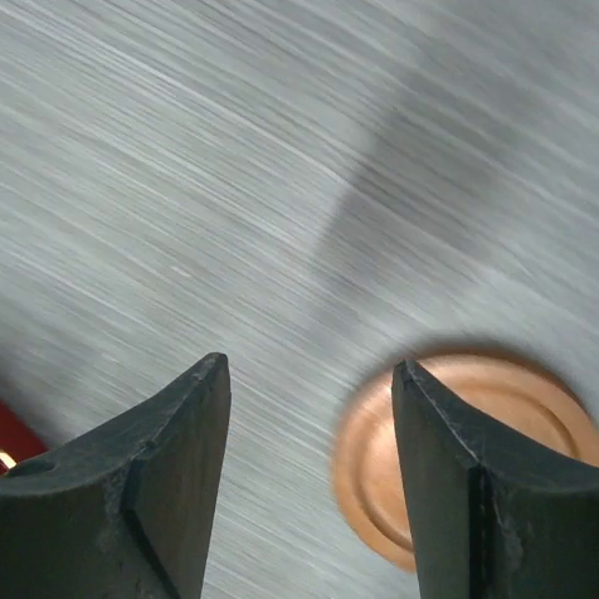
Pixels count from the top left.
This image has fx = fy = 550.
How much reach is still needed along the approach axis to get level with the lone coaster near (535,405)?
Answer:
0.8 in along the approach axis.
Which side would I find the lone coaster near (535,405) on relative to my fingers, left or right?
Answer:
I'd say right.
